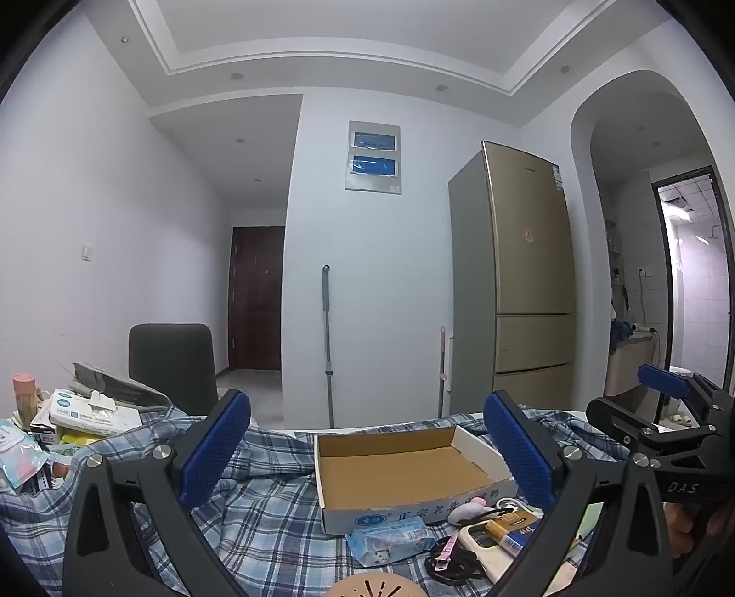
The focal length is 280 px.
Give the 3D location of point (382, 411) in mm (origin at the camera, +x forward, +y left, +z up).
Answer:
(1503, -87, -566)

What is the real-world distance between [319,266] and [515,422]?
144.7 cm

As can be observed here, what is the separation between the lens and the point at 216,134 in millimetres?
1842

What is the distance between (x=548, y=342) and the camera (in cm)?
111.9

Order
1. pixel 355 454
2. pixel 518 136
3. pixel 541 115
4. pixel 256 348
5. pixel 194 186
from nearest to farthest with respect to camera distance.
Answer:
pixel 355 454 → pixel 541 115 → pixel 518 136 → pixel 194 186 → pixel 256 348

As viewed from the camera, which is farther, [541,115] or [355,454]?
[541,115]

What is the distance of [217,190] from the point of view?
3.084 m

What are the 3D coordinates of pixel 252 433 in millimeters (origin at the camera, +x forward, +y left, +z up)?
(356, 165, -178)

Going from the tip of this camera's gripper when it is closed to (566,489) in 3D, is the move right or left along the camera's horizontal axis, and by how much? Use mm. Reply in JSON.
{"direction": "right", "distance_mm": 53}

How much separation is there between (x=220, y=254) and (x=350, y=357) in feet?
9.731

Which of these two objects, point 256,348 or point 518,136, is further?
point 256,348

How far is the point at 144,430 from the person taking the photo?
0.255 metres

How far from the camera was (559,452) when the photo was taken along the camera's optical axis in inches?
2.57

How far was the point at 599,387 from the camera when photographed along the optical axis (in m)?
1.276

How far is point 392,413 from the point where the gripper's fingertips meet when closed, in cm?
149.4

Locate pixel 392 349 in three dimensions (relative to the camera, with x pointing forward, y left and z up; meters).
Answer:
(1.522, -0.137, -0.213)

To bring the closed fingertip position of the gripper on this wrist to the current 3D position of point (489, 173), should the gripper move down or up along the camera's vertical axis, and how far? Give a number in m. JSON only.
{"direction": "up", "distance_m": 0.650}

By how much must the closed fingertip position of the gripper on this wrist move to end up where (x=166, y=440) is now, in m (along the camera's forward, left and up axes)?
(0.105, 0.229, -0.114)

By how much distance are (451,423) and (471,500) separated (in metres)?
0.313

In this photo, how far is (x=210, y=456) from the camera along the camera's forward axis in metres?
0.074

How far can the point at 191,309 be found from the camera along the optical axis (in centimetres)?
267.8

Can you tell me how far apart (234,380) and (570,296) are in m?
3.653

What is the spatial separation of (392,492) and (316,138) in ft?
5.768

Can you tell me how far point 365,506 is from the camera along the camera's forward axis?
273mm

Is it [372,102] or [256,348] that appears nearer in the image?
[372,102]

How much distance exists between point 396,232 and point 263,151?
5.737 feet

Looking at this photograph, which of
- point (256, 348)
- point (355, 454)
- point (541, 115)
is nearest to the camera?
point (355, 454)
